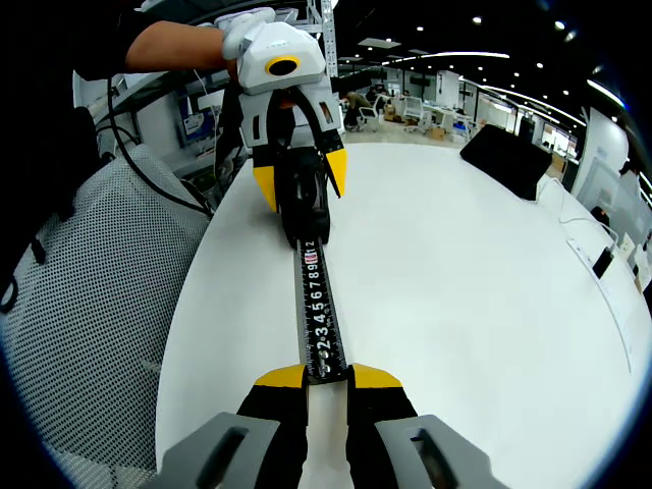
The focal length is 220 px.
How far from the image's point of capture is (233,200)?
303 mm

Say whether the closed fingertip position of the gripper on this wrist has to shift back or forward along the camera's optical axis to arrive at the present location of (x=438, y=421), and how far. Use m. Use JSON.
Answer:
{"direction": "back", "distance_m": 0.076}

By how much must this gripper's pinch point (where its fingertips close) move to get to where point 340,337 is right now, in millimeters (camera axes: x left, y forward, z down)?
(-5, 17, -7)

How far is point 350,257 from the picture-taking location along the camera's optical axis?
7.85 inches

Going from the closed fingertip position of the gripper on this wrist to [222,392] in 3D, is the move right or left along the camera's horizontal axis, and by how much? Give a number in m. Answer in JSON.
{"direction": "left", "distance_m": 0.075}

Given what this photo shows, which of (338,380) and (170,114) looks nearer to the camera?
(338,380)

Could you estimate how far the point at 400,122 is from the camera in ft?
11.73

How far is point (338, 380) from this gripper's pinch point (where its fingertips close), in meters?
0.02

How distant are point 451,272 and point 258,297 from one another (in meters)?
0.17

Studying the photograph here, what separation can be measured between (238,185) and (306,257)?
0.24m

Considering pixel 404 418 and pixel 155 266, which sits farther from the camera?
pixel 155 266

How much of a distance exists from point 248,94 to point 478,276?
28.3 centimetres

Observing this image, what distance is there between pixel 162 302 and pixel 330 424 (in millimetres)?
197

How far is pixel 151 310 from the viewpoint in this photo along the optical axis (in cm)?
15.7

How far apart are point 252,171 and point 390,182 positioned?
0.27m

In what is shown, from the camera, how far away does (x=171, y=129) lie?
1844 mm

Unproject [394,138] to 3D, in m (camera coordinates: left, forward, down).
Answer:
(-1.097, 3.009, -1.970)

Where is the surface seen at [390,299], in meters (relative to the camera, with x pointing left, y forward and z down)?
(-0.050, 0.163, 0.032)

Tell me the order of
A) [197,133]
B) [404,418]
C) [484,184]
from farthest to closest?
[197,133], [484,184], [404,418]

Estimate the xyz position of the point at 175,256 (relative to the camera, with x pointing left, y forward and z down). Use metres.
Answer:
(0.179, 0.209, -0.003)

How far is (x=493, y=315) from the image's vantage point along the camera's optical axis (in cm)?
14.1

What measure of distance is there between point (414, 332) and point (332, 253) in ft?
0.34

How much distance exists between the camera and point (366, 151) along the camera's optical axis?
44.2 centimetres

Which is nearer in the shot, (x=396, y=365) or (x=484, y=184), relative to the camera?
(x=396, y=365)

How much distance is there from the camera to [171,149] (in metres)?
1.90

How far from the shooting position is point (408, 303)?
0.524 ft

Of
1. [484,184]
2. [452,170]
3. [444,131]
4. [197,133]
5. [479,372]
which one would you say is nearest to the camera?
[479,372]
